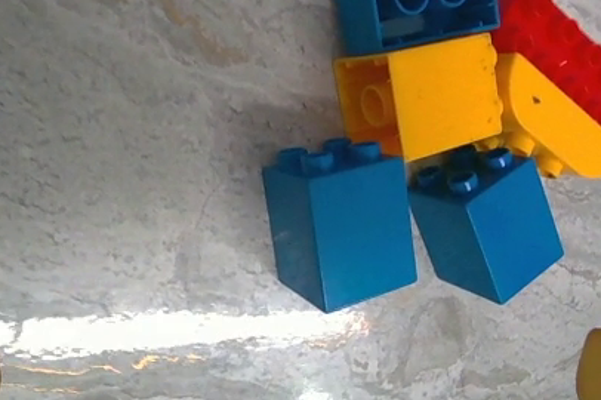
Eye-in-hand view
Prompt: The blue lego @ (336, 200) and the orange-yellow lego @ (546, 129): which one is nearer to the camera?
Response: blue lego

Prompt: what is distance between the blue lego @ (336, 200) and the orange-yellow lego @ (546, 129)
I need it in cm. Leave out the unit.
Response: 8.0

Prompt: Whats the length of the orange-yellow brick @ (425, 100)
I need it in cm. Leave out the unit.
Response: 4.9

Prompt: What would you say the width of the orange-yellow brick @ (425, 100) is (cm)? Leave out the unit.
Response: 3.1

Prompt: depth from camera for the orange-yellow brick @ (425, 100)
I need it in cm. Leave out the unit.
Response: 16.8

